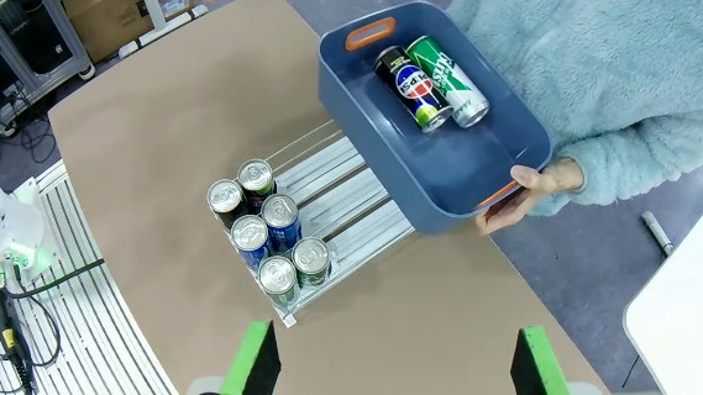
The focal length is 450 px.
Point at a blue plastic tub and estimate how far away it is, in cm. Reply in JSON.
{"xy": [445, 174], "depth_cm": 58.0}
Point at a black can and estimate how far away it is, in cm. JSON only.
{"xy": [402, 75], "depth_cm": 55.9}
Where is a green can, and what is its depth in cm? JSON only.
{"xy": [456, 88], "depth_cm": 56.5}
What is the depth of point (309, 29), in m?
0.905
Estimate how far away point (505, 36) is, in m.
0.602
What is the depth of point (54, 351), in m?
0.712
